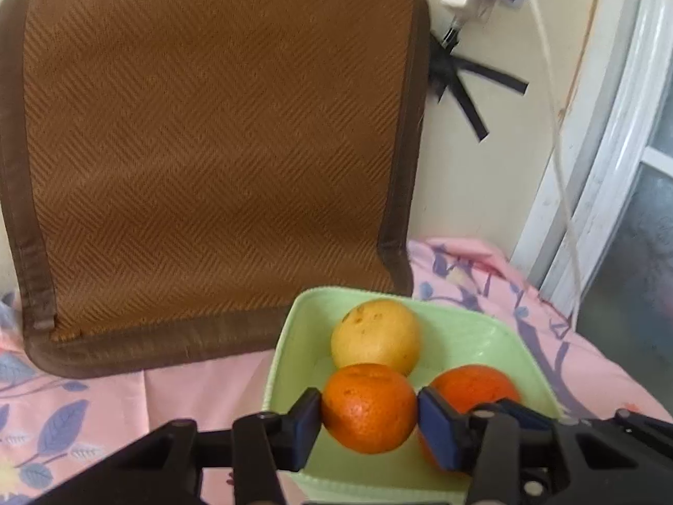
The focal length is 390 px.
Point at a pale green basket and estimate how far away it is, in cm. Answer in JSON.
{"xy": [515, 352], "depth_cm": 27.8}
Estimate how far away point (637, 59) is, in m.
0.357
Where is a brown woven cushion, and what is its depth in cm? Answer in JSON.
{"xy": [211, 148], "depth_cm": 26.2}
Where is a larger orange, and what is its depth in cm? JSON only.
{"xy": [475, 389], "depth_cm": 20.2}
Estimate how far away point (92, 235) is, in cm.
24.8
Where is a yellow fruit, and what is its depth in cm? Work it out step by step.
Position in the image: (375, 337)
Endpoints: (333, 330), (421, 340)
Apparent size = sqrt((421 - 333)^2 + (340 - 330)^2) = 89 px
Physical size ≈ 6.0 cm
Distance from the camera = focal length * physical size / apparent size = 390 * 6.0 / 89 = 26.3 cm
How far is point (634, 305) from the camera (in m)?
0.445
